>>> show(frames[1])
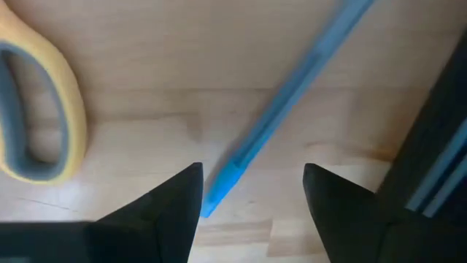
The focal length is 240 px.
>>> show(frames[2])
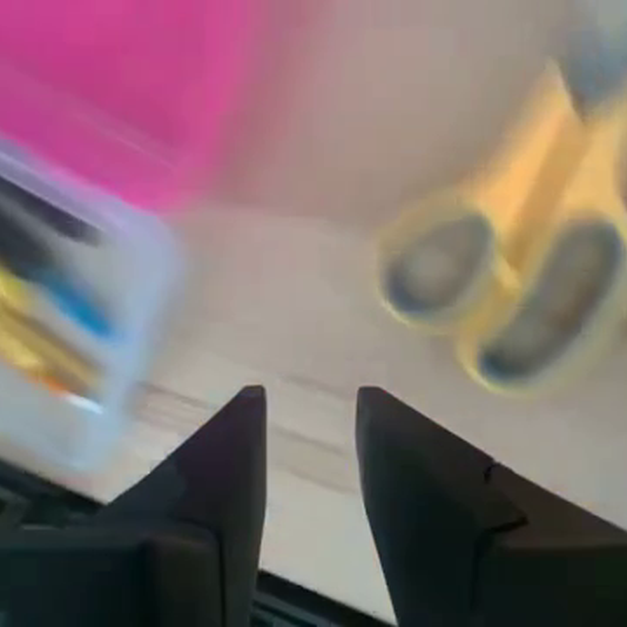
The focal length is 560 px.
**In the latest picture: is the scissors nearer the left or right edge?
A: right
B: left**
A

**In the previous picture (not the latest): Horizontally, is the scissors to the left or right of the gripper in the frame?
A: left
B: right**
A

